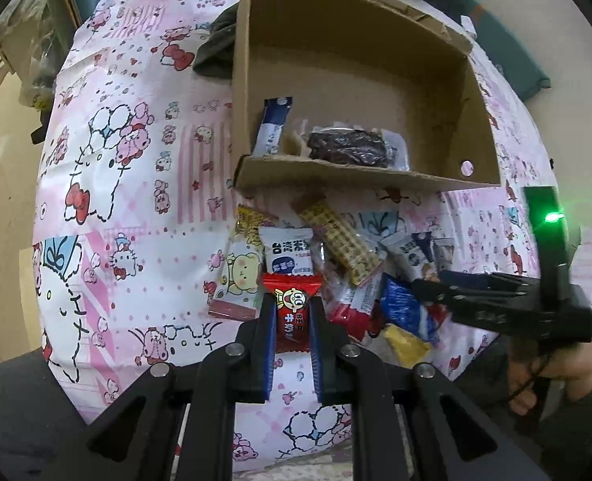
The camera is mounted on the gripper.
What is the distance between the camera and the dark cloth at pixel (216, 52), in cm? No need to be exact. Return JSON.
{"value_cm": 21}

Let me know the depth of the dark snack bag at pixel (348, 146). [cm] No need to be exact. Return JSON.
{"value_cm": 24}

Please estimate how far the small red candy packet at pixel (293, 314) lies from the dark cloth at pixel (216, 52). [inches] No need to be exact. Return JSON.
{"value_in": 11}

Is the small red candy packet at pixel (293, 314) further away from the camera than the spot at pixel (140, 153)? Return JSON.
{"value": false}

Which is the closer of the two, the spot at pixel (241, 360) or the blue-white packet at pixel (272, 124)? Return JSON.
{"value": "spot at pixel (241, 360)"}

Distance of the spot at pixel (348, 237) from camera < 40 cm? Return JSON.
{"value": true}

